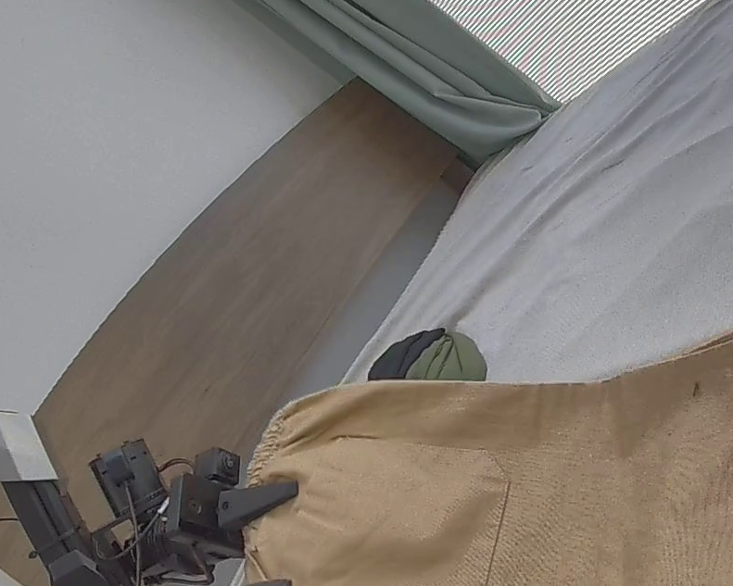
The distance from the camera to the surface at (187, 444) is 0.94 m.
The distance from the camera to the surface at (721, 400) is 0.20 m.
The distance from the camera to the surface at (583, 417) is 0.27 m.
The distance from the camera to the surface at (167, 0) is 1.34 m.
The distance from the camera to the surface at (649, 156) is 0.49 m.
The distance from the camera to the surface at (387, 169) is 1.36 m.
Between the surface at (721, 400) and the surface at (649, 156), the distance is 0.39 m.
